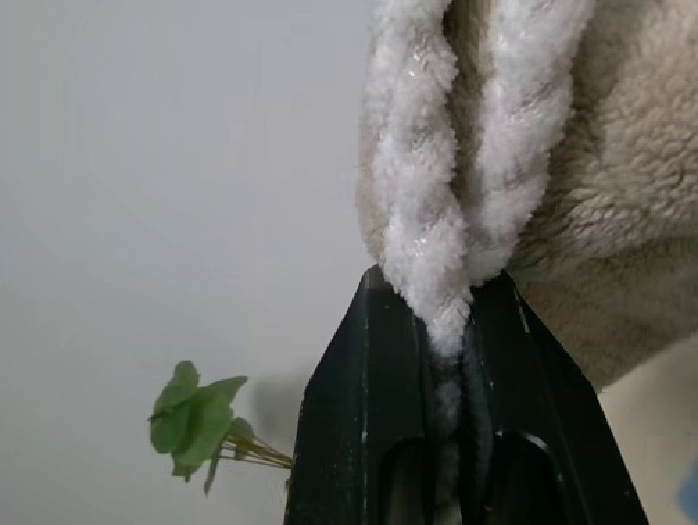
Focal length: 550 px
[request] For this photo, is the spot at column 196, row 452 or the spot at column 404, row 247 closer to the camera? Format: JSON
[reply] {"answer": "spot at column 404, row 247"}
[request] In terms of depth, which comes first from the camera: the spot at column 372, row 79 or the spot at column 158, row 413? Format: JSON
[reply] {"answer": "spot at column 372, row 79"}
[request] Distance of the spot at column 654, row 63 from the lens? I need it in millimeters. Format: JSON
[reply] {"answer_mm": 65}
